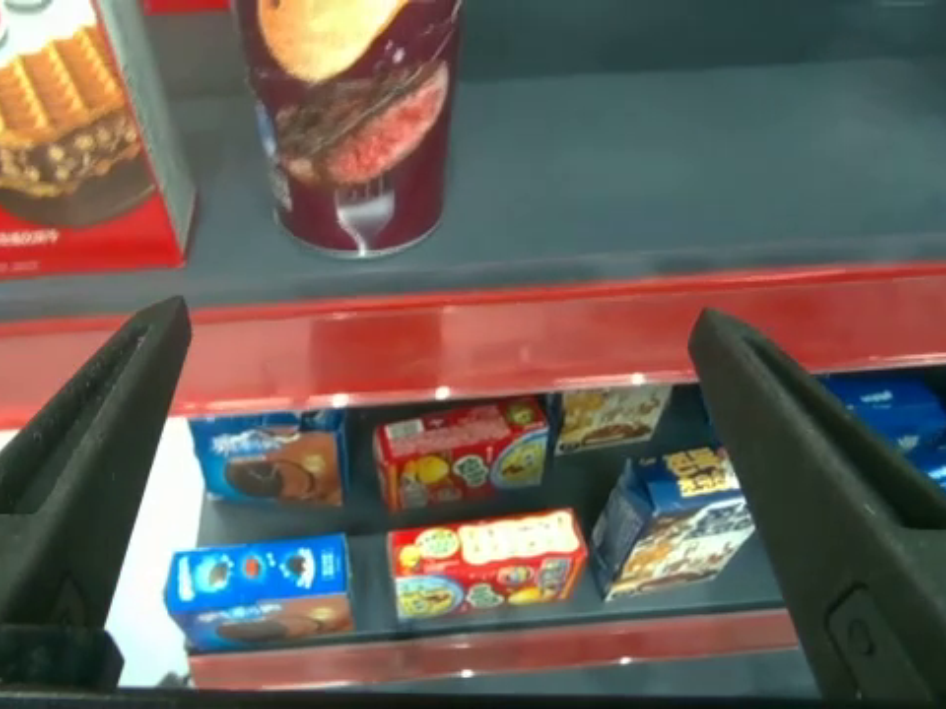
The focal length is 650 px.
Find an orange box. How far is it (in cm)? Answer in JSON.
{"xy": [481, 564], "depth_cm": 45.4}
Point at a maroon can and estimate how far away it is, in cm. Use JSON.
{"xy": [351, 58], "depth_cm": 17.6}
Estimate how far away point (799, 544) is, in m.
0.092
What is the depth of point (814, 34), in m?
0.309
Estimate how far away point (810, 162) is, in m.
0.255
